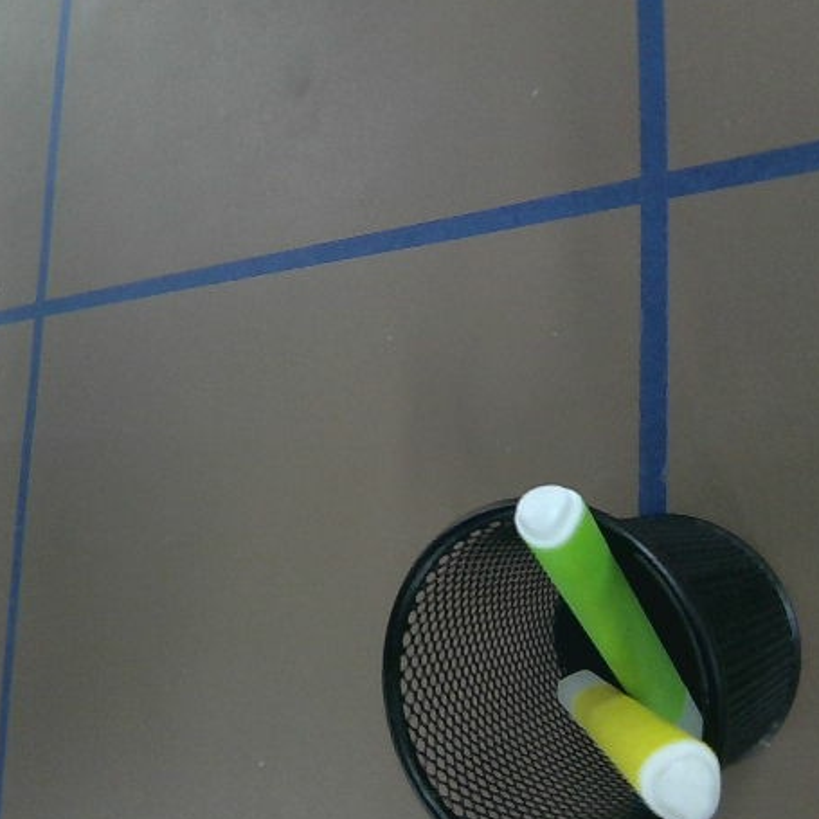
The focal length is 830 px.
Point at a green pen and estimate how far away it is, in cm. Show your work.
Location: (557, 526)
Edges: (585, 631), (636, 600)
Span in pixels = √((636 − 585)² + (631 − 600)²) = 60 px
Real span ≈ 1.3 cm
Depth = focal length × real span ÷ span in pixels = 830 × 1.3 ÷ 60 = 18.0 cm
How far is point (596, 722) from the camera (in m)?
0.19
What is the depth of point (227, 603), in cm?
39.9
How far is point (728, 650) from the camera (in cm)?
20.8
